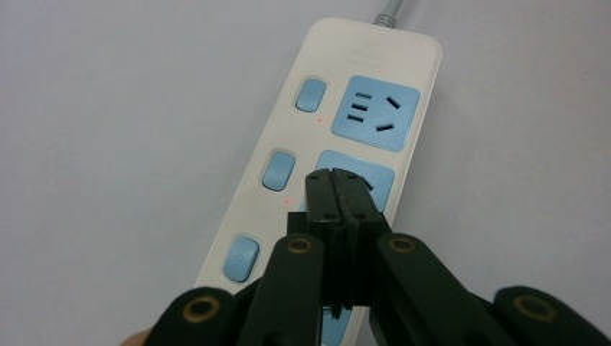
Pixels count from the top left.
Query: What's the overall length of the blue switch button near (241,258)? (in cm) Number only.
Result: 1.8
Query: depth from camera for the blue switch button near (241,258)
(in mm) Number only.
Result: 135
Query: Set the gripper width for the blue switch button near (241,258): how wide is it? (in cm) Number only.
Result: 1.2
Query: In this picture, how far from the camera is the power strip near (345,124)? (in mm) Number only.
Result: 148
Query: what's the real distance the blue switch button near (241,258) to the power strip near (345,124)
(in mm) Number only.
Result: 77
